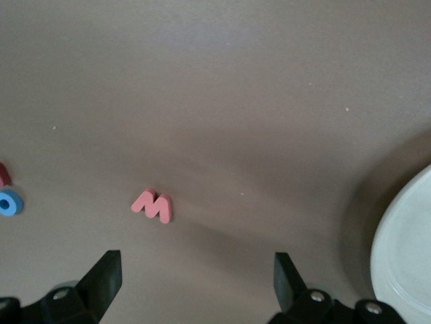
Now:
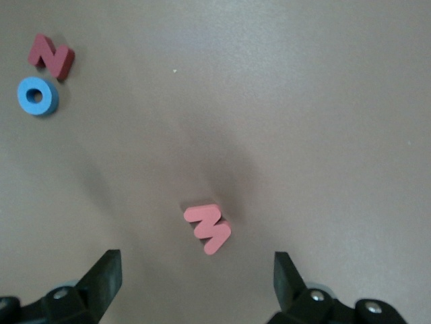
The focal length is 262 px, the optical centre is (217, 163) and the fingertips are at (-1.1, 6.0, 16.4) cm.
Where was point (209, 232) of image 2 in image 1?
[155, 209]
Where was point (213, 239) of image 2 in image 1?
[160, 212]
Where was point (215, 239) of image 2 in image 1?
[162, 211]
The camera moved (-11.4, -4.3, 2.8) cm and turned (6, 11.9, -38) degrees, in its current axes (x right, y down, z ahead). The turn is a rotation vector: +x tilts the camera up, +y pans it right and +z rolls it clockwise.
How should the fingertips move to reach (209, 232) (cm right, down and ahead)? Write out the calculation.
Match in image 1: (155, 209)
Lens distortion: small
Without the rotation = (155, 209) rotated by (-6, -11.9, 38) degrees = (69, 169)
Disparity in x = 69 - 209 = -140 px
Pixels from centre = 69 - 217 = -148 px
Depth = (focal length * move right - pixels from centre * move ahead) / disparity = (262 * (-11.4) - (-148) * 2.8) / (-140) = (-2986.8 - (-414.4)) / (-140) = -2572.4 / (-140) = 18.4 cm
Right of the camera = (x - centre x) * depth / focal length = (209 - 217) * 18.4 / 262 = -0.6 cm
Down from the camera = (y - centre y) * depth / focal length = (232 - 163) * 18.4 / 262 = 4.8 cm
From the fingertips = (right, down, depth) - fingertips = (-0.6, 4.8, 18.4) - (-1.1, 6.0, 16.4) = (0.5, -1.2, 2.0) cm
Between the fingers? no
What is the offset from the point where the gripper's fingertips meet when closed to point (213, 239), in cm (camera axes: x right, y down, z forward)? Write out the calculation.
Match in image 1: (160, 212)
Lens distortion: small
Without the rotation = (160, 212) rotated by (-6, -11.9, 38) degrees = (72, 175)
Disparity in x = 72 - 213 = -141 px
Pixels from centre = 72 - 217 = -145 px
Depth = (focal length * move right - pixels from centre * move ahead) / disparity = (262 * (-11.4) - (-145) * 2.8) / (-141) = (-2986.8 - (-406)) / (-141) = -2580.8 / (-141) = 18.3 cm
Right of the camera = (x - centre x) * depth / focal length = (213 - 217) * 18.3 / 262 = -0.3 cm
Down from the camera = (y - centre y) * depth / focal length = (239 - 163) * 18.3 / 262 = 5.3 cm
From the fingertips = (right, down, depth) - fingertips = (-0.3, 5.3, 18.3) - (-1.1, 6.0, 16.4) = (0.8, -0.7, 1.9) cm
Between the fingers? no
